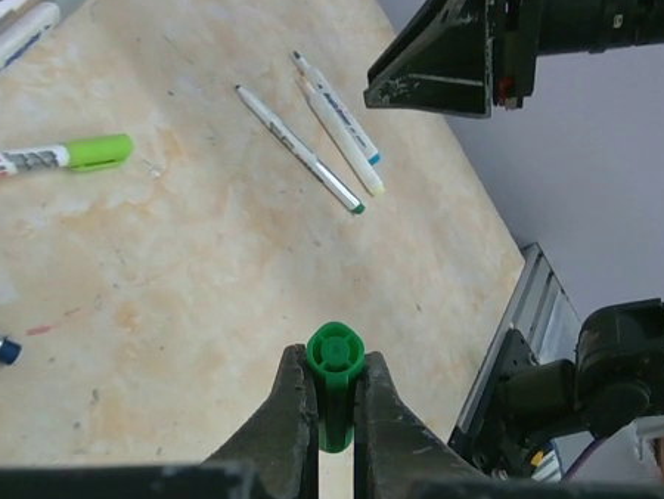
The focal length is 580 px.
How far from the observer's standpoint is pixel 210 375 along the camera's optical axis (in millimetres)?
288

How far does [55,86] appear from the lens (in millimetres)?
290

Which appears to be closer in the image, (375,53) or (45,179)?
(45,179)

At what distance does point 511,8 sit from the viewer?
306mm

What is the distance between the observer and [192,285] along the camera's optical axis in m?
0.304

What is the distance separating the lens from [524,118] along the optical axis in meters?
0.708

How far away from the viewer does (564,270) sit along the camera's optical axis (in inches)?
29.96

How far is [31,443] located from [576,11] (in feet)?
1.073

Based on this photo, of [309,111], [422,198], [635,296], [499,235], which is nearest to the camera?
[309,111]

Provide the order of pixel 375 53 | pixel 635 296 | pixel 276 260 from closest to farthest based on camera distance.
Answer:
pixel 276 260 → pixel 375 53 → pixel 635 296

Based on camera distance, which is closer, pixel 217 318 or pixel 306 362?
pixel 306 362

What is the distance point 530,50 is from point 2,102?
264mm

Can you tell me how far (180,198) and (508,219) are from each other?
544 mm

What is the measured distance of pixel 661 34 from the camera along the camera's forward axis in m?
0.312

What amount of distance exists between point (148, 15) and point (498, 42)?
0.210 meters

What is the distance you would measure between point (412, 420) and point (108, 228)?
8.79 inches

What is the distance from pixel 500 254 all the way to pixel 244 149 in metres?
0.381

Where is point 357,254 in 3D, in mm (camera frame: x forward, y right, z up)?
(435, 19, -4)

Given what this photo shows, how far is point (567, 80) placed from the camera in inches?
26.45

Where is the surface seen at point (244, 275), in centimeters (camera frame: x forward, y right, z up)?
(33.5, -5.1, -1.5)

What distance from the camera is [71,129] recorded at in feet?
0.942

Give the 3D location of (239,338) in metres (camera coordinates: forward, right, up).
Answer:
(0.313, -0.050, -0.049)

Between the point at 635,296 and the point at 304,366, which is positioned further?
the point at 635,296
